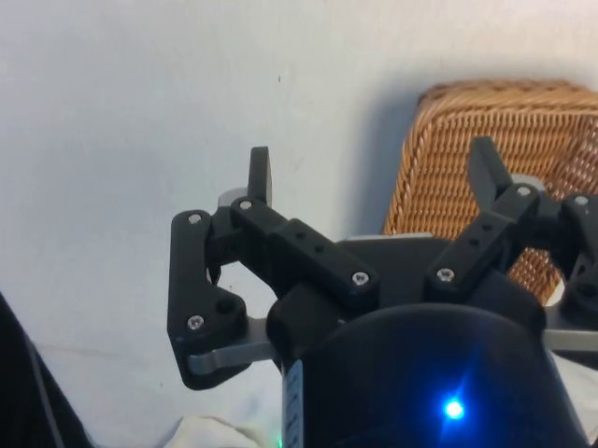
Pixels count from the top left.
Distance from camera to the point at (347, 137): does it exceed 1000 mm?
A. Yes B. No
B. No
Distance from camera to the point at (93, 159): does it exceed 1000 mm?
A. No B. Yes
A. No
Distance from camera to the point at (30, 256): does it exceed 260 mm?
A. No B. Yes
B. Yes
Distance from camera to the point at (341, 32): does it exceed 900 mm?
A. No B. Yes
A. No
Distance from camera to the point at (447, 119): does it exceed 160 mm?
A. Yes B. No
A. Yes
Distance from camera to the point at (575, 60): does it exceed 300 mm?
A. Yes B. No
A. Yes
